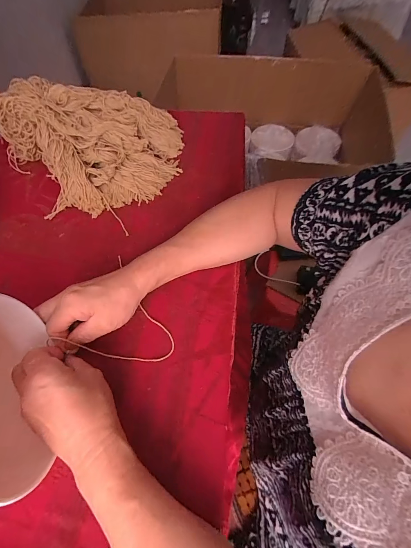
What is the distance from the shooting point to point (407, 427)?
0.645 feet

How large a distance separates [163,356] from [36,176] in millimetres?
400

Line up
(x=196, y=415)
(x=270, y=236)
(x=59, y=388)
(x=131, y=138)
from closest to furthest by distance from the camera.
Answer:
(x=59, y=388) < (x=196, y=415) < (x=270, y=236) < (x=131, y=138)

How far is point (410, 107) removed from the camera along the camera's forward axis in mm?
1303

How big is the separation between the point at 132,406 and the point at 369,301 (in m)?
0.254

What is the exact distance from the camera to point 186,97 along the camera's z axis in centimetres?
114.4

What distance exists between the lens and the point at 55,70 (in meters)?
1.242

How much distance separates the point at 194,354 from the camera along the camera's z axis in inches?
12.52

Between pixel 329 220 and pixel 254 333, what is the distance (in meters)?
0.314

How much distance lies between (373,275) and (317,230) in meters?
0.078

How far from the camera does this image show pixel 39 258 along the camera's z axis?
0.383 meters

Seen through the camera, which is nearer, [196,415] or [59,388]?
[59,388]

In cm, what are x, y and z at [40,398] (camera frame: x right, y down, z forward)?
(-14.3, 10.7, 21.9)

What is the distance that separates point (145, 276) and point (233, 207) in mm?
145

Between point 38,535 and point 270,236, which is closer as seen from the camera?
point 38,535

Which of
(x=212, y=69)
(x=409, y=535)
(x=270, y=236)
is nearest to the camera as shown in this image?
(x=409, y=535)

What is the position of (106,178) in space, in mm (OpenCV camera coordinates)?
(-162, -153, 417)

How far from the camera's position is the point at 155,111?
48.0 cm

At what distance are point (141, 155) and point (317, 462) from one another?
0.469m

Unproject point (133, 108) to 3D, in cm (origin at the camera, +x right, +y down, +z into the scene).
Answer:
(-13.0, -29.0, 46.4)

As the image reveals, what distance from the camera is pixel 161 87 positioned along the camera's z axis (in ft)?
3.623

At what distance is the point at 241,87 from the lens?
3.456 feet

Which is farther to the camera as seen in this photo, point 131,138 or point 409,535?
point 131,138
